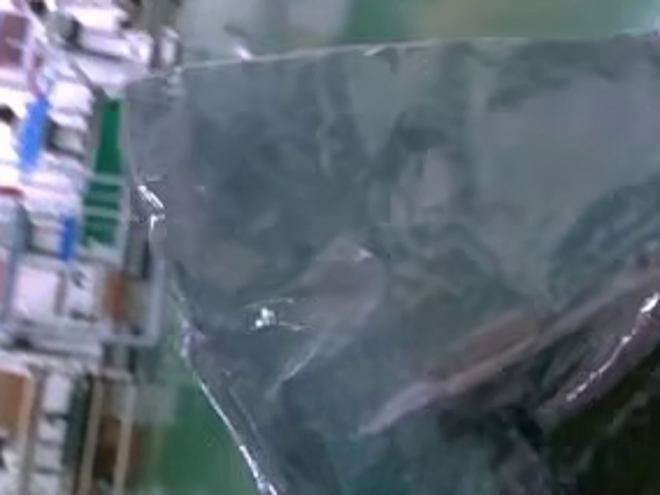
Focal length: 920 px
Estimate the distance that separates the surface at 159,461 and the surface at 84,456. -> 2.8 ft
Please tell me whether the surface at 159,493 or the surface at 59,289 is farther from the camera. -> The surface at 59,289
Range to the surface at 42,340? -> 21.4 ft
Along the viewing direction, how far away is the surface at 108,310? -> 21.9 ft
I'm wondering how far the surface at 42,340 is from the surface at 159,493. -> 5.6 ft
